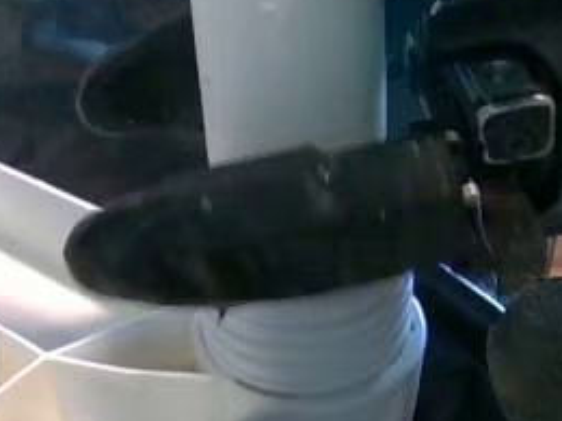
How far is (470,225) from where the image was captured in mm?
138

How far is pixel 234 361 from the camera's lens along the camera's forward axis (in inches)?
6.62

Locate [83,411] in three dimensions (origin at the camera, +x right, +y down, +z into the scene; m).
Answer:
(-0.040, 0.041, 0.172)

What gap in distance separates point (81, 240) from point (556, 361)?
76mm

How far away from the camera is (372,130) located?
14.9cm

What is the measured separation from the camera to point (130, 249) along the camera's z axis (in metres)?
0.134

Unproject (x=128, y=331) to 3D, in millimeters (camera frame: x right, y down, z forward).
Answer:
(-31, 25, 177)

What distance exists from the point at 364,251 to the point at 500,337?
3.6cm

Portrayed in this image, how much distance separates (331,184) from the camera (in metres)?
0.131

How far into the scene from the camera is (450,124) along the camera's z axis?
145mm

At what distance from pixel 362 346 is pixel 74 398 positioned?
0.190ft

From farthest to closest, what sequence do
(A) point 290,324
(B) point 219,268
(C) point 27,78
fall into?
(C) point 27,78 → (A) point 290,324 → (B) point 219,268

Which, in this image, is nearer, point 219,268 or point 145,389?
point 219,268

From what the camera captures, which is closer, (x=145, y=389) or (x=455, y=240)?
(x=455, y=240)

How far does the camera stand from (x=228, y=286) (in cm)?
13.5

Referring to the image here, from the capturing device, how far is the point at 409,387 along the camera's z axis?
0.176m

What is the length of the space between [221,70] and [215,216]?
26mm

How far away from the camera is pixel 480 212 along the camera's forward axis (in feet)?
0.453

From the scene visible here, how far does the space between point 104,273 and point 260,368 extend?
0.042 metres

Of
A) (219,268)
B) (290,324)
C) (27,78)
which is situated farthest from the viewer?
(27,78)

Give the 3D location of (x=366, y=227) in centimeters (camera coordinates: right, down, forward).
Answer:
(1.2, 0.3, 13.3)

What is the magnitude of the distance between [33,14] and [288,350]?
0.878 feet

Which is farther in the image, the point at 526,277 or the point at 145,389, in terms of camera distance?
the point at 145,389
